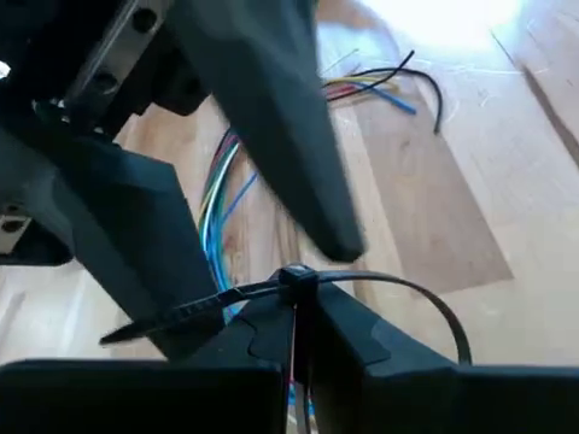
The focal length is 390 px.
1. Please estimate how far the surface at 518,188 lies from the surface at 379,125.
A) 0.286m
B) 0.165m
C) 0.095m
C)
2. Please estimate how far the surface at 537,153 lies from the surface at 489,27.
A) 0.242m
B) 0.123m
B)
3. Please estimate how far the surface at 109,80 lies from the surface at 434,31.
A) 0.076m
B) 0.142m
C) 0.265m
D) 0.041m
C)
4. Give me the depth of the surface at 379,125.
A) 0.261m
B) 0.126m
A)
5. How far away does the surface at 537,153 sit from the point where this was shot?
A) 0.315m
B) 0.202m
B)
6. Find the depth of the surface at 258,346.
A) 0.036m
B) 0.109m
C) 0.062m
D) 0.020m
C)
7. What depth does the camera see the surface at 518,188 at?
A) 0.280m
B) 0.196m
B)
